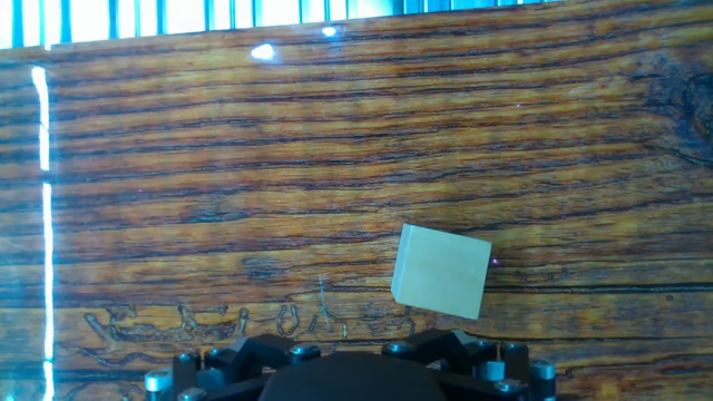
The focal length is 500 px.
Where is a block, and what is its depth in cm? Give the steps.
Location: (441, 271)
Opposite edges: (432, 310), (448, 233)
Size in pixels = √((448 - 432)² + (310 - 233)²) = 79 px
Actual size ≈ 5.7 cm
Depth = focal length · actual size / size in pixels = 500 · 5.7 / 79 = 36.1 cm
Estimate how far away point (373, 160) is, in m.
0.426
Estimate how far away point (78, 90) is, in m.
0.422
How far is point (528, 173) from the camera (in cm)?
42.8
